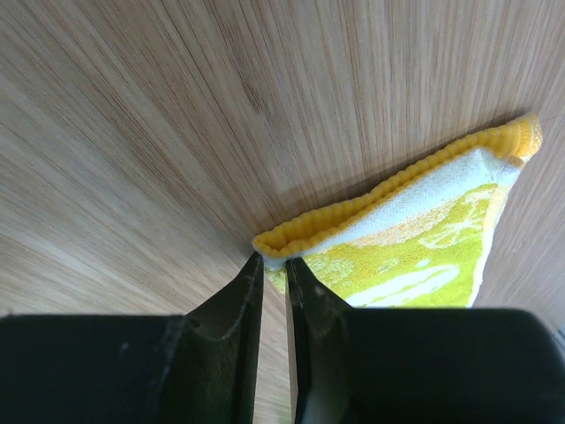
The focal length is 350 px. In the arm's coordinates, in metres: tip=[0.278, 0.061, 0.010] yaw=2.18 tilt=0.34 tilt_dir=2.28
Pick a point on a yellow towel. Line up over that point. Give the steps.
Yellow towel: at (409, 243)
Spot straight below the gripper: (275, 256)
Offset right in the picture ≈ 0.072 m
Offset up in the picture ≈ -0.020 m (measured in the arm's xy plane; from this camera angle, the point appears above the landing spot)
Picture right, in the arm's axes = (cos(yaw), sin(yaw)) = (cos(2.18), sin(2.18)) = (-0.572, 0.820)
Picture up, in the arm's axes = (-sin(yaw), cos(yaw)) = (-0.820, -0.572)
Move = offset right × picture right + offset up × picture up = 0.072 × (-0.572, 0.820) + (-0.020) × (-0.820, -0.572) = (-0.025, 0.070) m
Goal = tip + move = (0.278, 0.061) + (-0.025, 0.070) = (0.253, 0.131) m
Length of the move = √((-0.025)² + 0.070²) = 0.074 m
Lined up already (within 0.02 m)? 0.074 ≥ 0.02, so no
